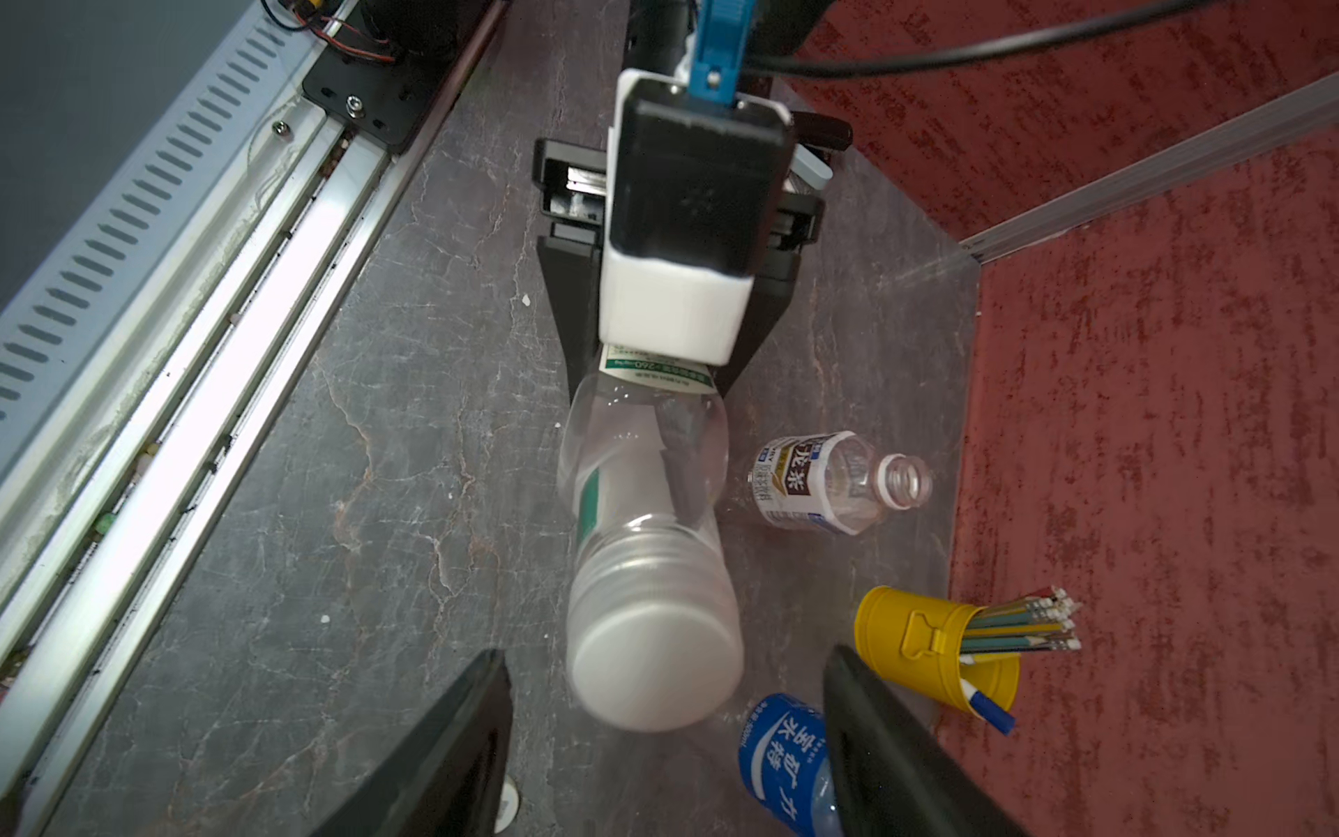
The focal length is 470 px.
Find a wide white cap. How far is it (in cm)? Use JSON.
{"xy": [653, 612], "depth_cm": 9.7}
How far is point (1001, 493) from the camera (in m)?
0.616
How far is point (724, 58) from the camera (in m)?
0.082
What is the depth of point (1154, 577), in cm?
46.2
